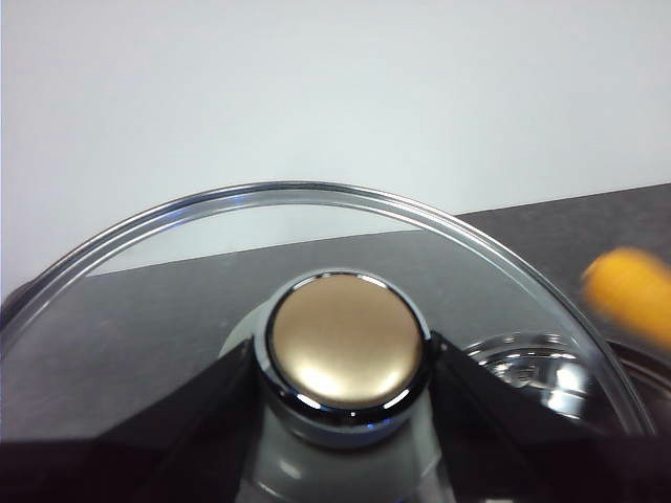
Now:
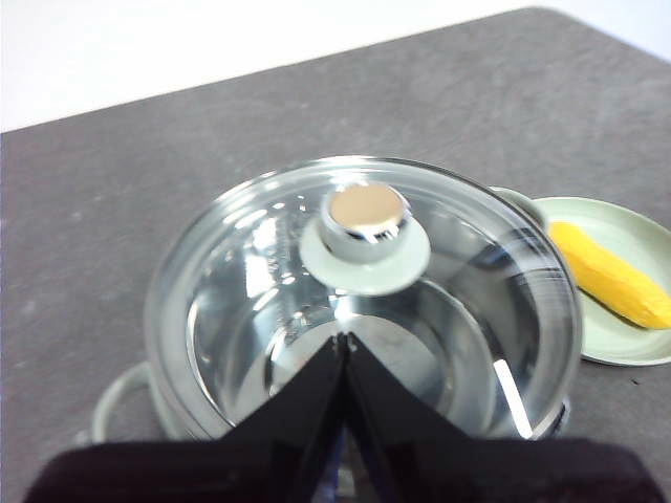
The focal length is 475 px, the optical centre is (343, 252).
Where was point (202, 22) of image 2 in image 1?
[431, 176]
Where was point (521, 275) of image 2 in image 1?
out of view
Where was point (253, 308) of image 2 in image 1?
hidden
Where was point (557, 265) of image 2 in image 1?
out of view
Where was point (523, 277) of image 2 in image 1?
out of view
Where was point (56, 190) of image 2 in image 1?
hidden
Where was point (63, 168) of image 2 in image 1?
hidden
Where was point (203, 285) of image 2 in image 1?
hidden
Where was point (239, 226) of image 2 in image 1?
hidden
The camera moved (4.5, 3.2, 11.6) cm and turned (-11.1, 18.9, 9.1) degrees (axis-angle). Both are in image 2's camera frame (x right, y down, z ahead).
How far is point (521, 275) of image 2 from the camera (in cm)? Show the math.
Match in image 1: out of view, so can't triangulate
Depth by eye ~ 29.9 cm
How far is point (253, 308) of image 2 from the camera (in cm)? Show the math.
Match in image 1: hidden, so can't triangulate
Depth by eye ~ 33.9 cm
